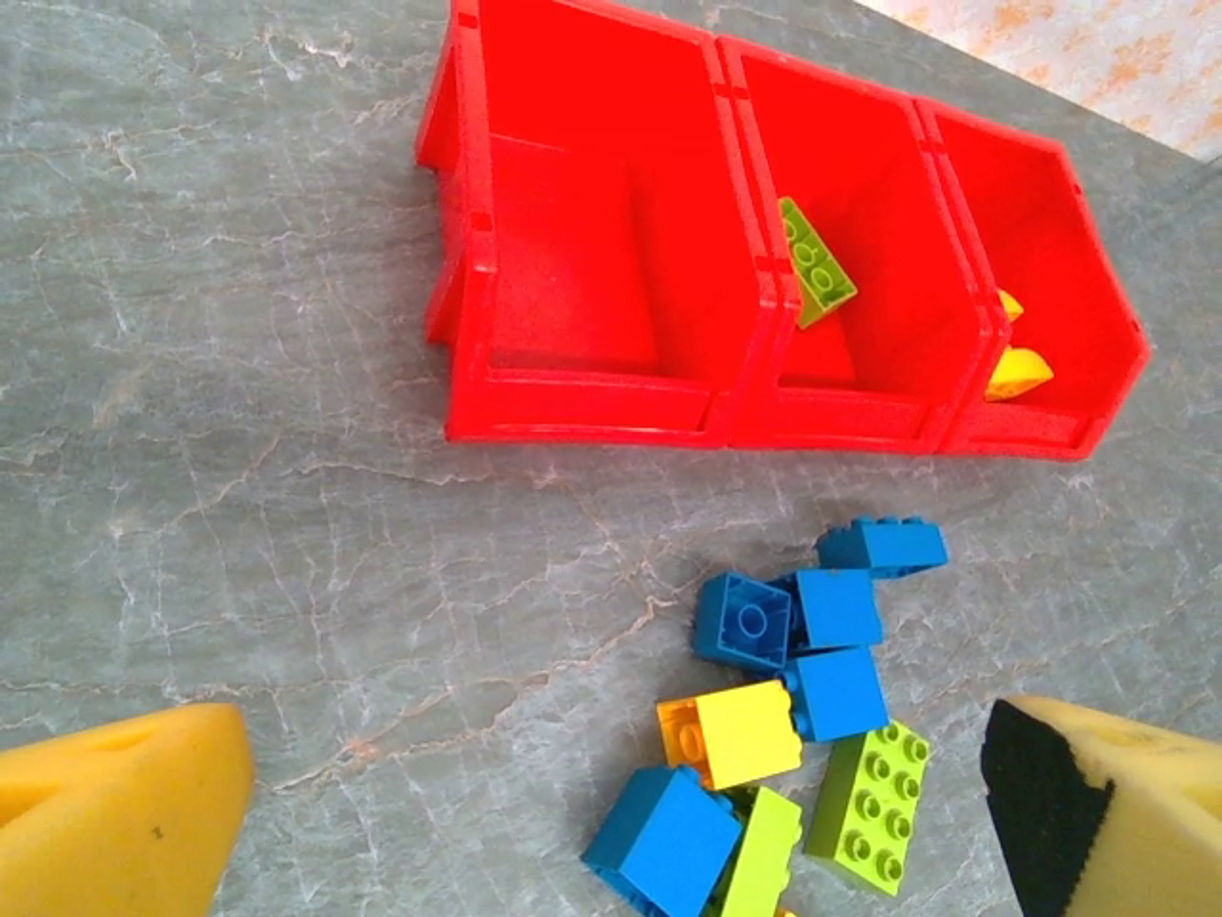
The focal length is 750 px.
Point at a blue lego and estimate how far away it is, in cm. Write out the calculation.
Position in the image: (663, 845)
Opposite edges: (613, 808), (721, 874)
Span in the image = √((721 − 613)² + (874 − 808)²) = 127 px
Physical span ≈ 4.2 cm
Depth = focal length × physical span ÷ span in the image = 750 × 4.2 ÷ 127 = 24.8 cm
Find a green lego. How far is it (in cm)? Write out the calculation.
Position in the image: (875, 768)
Opposite edges: (850, 875), (888, 725)
Span in the image = √((888 − 850)² + (875 − 725)²) = 155 px
Physical span ≈ 6.0 cm
Depth = focal length × physical span ÷ span in the image = 750 × 6.0 ÷ 155 = 29.0 cm
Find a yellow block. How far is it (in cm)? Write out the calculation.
Position in the image: (732, 734)
Opposite edges: (665, 751), (790, 725)
Span in the image = √((790 − 665)² + (751 − 725)²) = 128 px
Physical span ≈ 4.8 cm
Depth = focal length × physical span ÷ span in the image = 750 × 4.8 ÷ 128 = 28.1 cm
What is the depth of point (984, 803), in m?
0.34
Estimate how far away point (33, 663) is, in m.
0.22
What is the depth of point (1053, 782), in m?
0.08
